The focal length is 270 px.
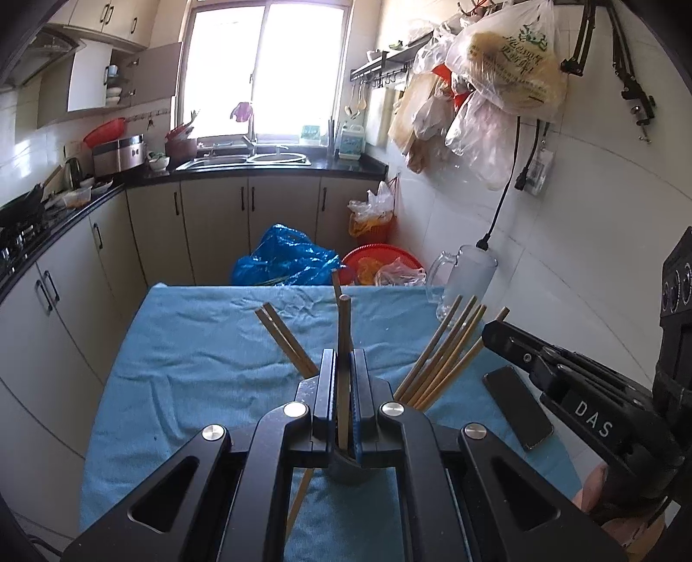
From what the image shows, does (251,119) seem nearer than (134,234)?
No

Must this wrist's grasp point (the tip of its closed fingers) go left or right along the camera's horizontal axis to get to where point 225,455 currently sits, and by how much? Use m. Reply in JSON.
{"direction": "left", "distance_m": 0.034}

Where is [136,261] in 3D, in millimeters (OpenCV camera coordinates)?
(-1227, -156, 1215)

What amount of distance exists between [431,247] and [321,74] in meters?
1.477

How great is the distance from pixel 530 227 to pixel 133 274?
1.798m

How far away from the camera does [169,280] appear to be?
1.384 m

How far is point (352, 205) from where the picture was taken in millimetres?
1200

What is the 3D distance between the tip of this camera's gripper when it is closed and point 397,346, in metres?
0.326

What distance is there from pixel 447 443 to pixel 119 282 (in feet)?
5.059

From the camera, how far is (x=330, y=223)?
4.631ft

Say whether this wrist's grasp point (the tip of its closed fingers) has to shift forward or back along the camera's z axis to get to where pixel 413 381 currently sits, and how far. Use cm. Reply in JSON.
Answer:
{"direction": "forward", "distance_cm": 8.9}

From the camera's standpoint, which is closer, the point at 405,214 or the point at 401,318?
the point at 401,318

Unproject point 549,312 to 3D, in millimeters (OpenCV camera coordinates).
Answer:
(455, 55, 460)

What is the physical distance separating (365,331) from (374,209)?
817mm

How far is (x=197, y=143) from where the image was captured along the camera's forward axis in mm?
1351

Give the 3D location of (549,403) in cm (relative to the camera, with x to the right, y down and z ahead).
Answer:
(8.8, 5.0, 8.1)

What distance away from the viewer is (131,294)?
3.817 feet

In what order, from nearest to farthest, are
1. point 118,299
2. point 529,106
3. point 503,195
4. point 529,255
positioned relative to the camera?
point 529,106, point 529,255, point 503,195, point 118,299

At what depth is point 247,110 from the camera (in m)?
1.217

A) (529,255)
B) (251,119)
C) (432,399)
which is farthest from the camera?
(251,119)

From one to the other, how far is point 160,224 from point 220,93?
1.013 meters

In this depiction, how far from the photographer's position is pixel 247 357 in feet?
1.226

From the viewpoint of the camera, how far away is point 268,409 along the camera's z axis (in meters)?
0.309

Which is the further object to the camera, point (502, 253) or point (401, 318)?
point (502, 253)

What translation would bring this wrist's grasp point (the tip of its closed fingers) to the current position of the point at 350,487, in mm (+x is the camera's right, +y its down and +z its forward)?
(7, 191, 109)

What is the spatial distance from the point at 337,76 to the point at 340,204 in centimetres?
100.0

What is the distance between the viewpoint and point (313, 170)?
48.28 inches
